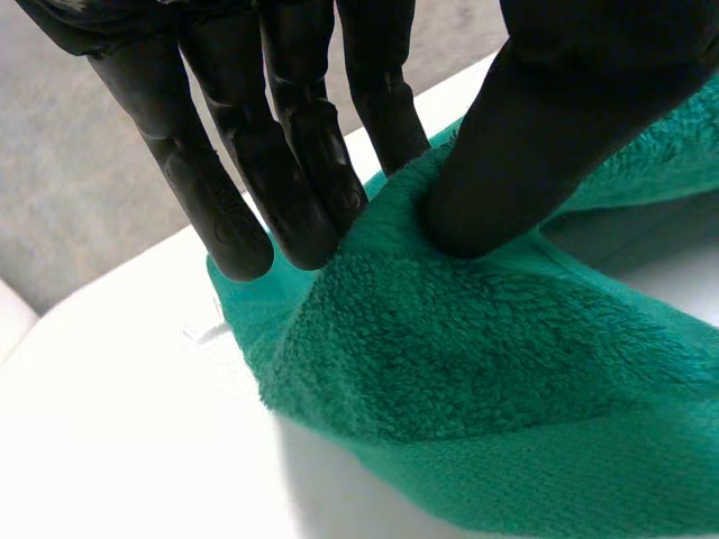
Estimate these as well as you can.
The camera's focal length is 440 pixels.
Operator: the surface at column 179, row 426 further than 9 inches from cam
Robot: yes
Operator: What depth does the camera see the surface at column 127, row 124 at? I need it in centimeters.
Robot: The camera is 59.0 centimeters from the surface at column 127, row 124.
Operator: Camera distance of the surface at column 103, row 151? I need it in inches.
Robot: 23.3 inches from the camera.
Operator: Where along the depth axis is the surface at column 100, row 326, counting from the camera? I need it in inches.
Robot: Depth: 18.7 inches.
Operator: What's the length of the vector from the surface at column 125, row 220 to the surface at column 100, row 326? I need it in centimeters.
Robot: Looks like 21.5 centimeters.
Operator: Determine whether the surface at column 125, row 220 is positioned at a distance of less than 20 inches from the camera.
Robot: no
